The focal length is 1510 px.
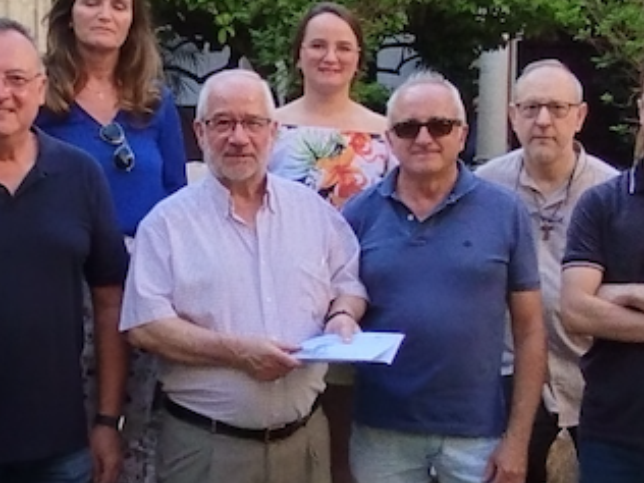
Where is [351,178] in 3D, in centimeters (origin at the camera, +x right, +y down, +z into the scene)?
(8, -17, 399)

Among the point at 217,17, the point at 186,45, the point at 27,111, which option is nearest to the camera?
the point at 27,111

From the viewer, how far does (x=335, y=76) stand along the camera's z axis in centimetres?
405

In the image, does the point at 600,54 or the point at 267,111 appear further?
the point at 600,54

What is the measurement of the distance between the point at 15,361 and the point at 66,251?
262mm

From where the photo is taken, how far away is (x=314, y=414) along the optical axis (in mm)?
3533

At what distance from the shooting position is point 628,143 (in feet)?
51.4

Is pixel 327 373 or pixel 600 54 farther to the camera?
pixel 600 54

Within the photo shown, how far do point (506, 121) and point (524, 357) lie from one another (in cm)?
1339

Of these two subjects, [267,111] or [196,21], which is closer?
[267,111]

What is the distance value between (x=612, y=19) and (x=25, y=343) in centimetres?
948

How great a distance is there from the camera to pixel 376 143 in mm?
4053

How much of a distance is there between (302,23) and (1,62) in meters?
1.17

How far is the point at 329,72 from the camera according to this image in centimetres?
405

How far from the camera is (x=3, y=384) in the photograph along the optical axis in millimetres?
3222

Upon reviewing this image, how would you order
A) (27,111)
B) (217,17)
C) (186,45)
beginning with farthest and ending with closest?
(186,45), (217,17), (27,111)

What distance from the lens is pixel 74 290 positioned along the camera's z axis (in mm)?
3307

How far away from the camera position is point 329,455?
11.8 ft

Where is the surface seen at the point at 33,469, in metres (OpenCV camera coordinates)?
(-0.64, 0.51, 3.35)

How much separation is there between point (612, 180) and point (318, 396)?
2.85 feet

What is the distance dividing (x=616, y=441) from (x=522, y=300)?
391 millimetres

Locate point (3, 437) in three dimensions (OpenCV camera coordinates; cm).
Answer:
(-69, 42, 323)

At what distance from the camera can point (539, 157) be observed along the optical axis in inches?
154
